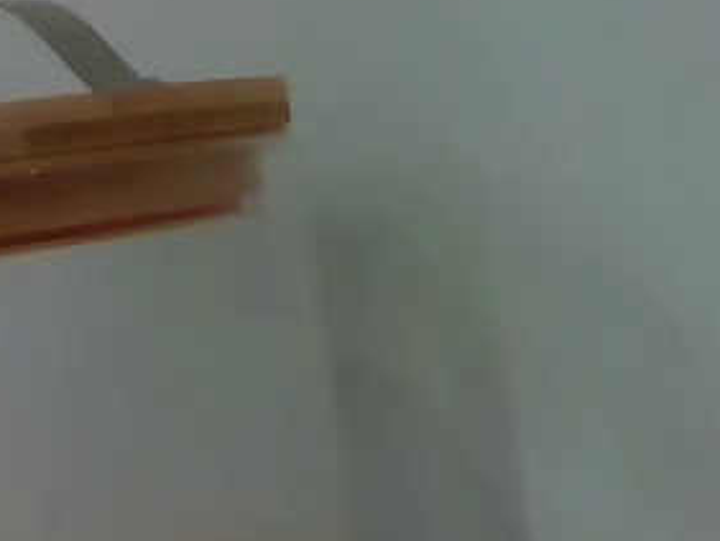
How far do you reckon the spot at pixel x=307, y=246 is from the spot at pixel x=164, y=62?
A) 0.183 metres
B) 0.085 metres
B
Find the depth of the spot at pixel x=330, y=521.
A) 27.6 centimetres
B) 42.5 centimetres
B
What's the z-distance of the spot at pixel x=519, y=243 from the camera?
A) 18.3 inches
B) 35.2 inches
A
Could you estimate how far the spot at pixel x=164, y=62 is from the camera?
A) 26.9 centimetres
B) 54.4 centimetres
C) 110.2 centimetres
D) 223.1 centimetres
B
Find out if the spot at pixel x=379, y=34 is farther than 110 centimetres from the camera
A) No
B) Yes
A
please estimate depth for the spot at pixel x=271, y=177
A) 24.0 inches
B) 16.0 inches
B
